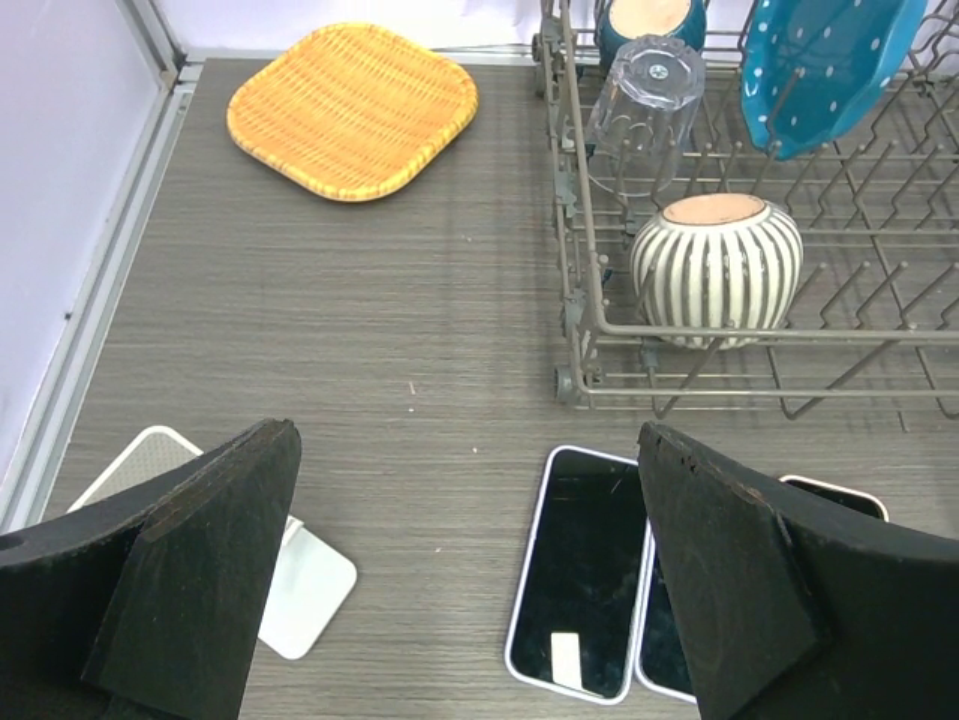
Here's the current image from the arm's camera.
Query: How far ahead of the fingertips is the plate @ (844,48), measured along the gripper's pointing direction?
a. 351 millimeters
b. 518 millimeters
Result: a. 351 millimeters
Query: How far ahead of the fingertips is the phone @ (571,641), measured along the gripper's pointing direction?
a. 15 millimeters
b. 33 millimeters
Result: a. 15 millimeters
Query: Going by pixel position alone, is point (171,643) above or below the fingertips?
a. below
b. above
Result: a. below
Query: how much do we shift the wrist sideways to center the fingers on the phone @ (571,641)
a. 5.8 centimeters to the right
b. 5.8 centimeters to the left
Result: a. 5.8 centimeters to the right
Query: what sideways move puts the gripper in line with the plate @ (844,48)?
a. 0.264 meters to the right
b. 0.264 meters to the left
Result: a. 0.264 meters to the right
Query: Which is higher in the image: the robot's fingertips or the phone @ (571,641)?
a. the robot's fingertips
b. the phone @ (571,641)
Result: a. the robot's fingertips
